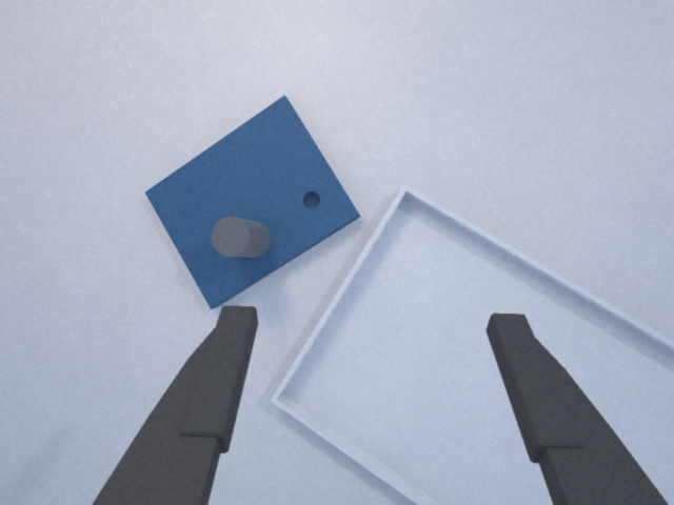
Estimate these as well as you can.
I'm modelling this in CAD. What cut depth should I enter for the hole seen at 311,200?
7 mm

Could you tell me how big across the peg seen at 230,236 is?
29 mm

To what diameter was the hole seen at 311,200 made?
14 mm

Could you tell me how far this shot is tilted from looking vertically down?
10 degrees

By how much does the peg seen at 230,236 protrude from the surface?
48 mm

